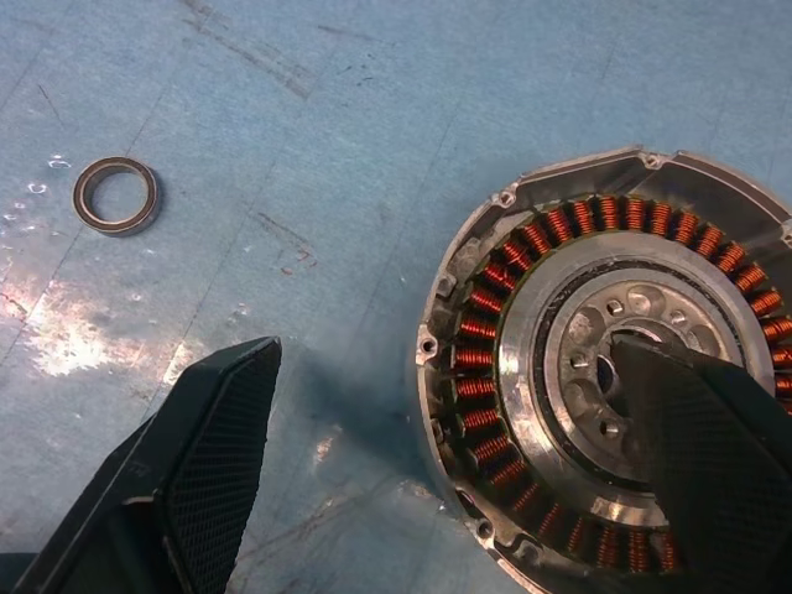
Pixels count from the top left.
- the small washer aperture needed: 0.02 m.
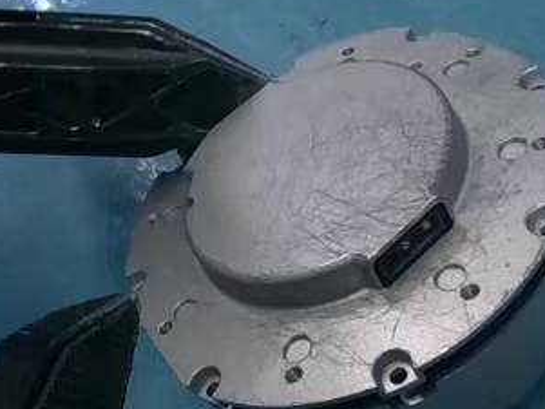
- the scratched round grey metal lid aperture needed: 0.09 m.
